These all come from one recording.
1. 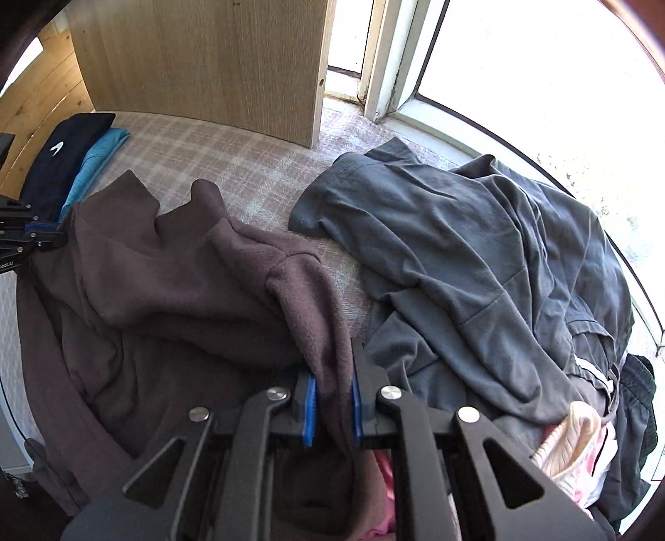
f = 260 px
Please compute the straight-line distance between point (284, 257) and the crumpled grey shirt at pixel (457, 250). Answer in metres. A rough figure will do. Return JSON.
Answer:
{"answer_m": 0.12}
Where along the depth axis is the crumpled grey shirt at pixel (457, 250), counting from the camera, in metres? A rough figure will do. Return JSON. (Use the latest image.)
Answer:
{"answer_m": 0.16}
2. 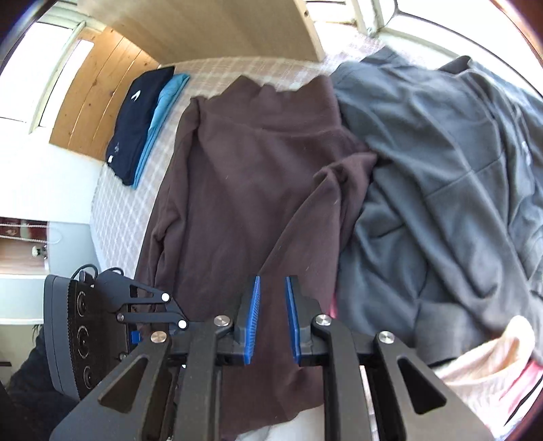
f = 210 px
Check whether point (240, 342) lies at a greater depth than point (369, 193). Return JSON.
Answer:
{"answer": false}
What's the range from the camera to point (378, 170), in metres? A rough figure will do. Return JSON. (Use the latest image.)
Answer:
{"answer_m": 0.13}
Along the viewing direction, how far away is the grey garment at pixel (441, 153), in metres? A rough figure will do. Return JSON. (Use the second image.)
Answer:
{"answer_m": 0.10}
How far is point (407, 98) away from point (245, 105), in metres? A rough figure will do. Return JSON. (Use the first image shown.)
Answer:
{"answer_m": 0.19}
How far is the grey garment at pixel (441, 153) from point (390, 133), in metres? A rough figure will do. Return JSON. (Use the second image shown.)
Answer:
{"answer_m": 0.05}
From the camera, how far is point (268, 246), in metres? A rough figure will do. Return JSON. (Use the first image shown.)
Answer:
{"answer_m": 0.12}
